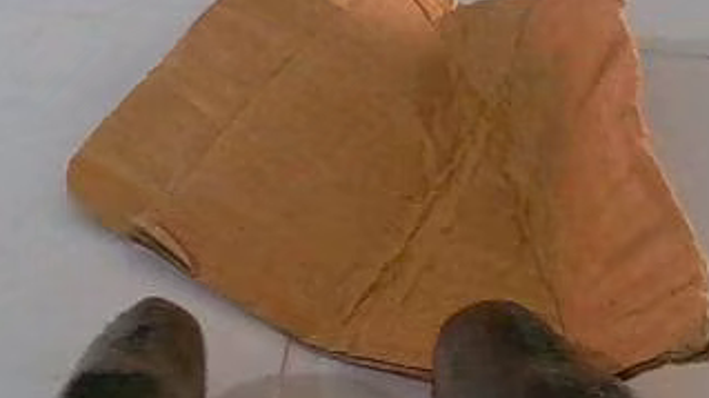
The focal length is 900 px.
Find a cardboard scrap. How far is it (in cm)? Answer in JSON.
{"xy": [370, 154], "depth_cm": 15.1}
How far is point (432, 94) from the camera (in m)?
0.162
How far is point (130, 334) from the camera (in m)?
0.087
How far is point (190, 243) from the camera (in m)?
0.139
